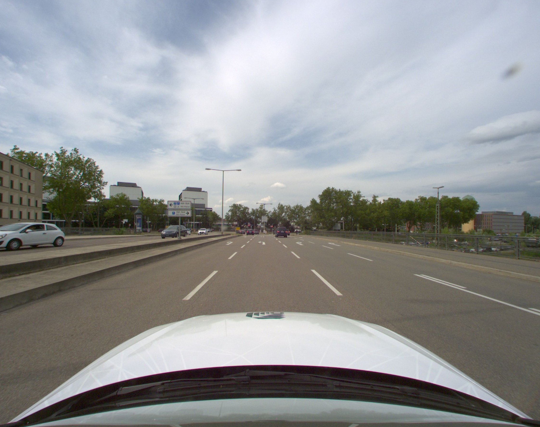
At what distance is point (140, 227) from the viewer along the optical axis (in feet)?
155

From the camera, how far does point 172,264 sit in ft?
29.6

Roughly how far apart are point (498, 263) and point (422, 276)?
4.95m

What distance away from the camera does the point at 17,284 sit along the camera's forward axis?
485cm

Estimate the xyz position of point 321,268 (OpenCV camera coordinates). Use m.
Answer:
(1.86, 1.99, 8.57)

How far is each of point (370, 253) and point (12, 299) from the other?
47.8 ft

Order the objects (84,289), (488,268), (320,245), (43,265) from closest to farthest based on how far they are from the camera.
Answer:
(84,289) → (43,265) → (488,268) → (320,245)

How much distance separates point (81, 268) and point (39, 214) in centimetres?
6513

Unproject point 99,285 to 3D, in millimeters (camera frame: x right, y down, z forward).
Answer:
(-4471, 1859, 5819)

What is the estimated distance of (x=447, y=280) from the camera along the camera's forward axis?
7137 mm

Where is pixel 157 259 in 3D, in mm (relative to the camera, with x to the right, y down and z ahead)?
(-5106, 2041, 10212)

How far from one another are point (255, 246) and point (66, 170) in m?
64.5

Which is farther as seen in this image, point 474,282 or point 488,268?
point 488,268

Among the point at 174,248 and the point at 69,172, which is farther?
the point at 69,172

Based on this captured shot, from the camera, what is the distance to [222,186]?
36623 mm

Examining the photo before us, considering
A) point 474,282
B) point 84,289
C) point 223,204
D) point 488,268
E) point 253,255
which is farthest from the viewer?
point 223,204

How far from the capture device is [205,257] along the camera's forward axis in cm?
1104

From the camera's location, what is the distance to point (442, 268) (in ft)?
29.9

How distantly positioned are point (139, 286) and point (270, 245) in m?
12.7

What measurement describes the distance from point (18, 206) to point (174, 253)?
53787 mm

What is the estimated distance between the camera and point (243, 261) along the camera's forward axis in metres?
9.91

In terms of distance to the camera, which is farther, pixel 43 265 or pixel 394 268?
pixel 394 268

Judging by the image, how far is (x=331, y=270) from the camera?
317 inches
